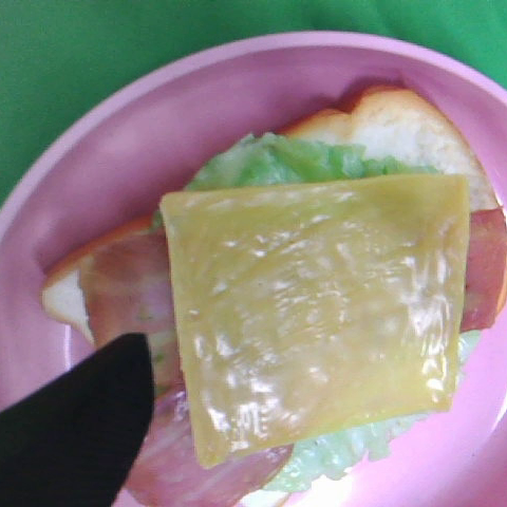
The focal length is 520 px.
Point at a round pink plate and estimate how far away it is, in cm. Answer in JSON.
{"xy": [143, 142], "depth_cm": 14.7}
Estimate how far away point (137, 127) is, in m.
0.14
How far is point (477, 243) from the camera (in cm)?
16.5
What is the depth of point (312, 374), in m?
0.16
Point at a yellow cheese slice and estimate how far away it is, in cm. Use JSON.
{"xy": [319, 290], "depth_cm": 15.6}
